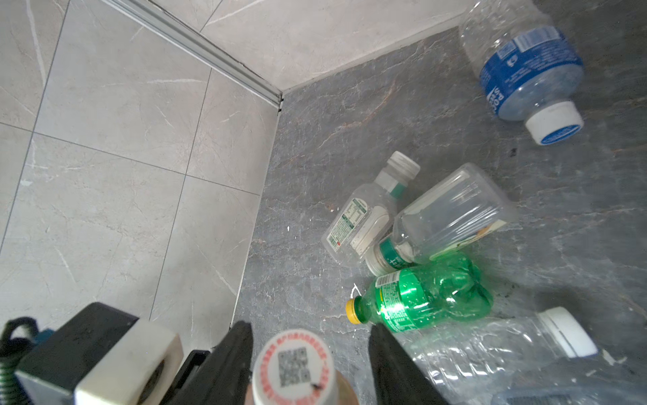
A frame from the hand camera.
Is pixel (359, 17) more than 10 inches from where the picture was taken?

Yes

camera to pixel (130, 263) distance pls

Approximately 20.4 inches

From the camera, how far is pixel (431, 103)?

Approximately 12.6 inches

which is deeper pixel (264, 14) or pixel (209, 132)

Pixel (209, 132)

